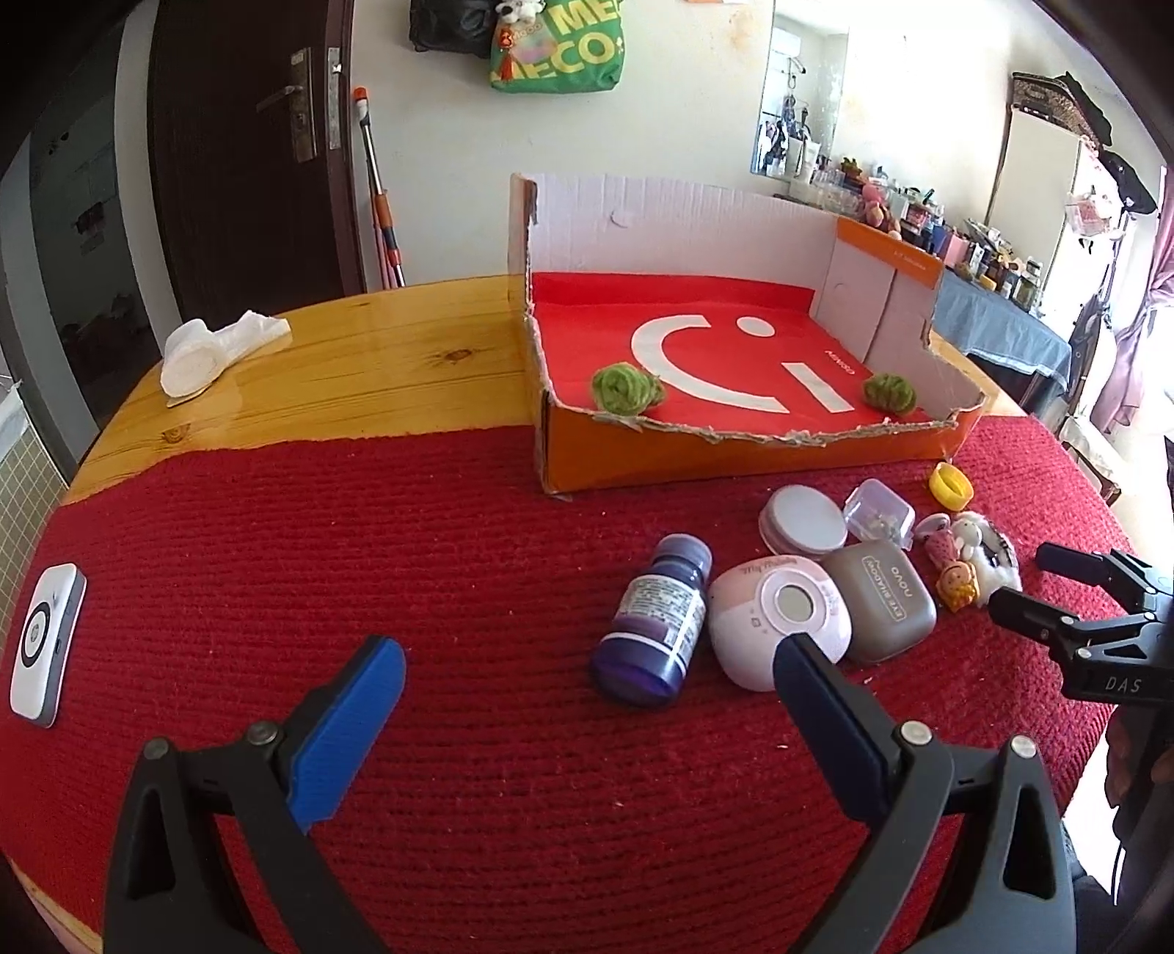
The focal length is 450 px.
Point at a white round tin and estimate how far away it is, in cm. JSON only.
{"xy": [804, 518], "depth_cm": 16.6}
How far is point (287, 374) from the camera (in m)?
0.254
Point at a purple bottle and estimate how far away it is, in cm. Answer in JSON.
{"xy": [657, 624], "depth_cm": 12.2}
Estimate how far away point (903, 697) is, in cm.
12.4
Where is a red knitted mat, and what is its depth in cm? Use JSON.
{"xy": [441, 558], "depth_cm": 15.6}
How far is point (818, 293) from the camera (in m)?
0.315
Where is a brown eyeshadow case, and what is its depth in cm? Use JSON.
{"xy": [881, 599], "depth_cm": 13.3}
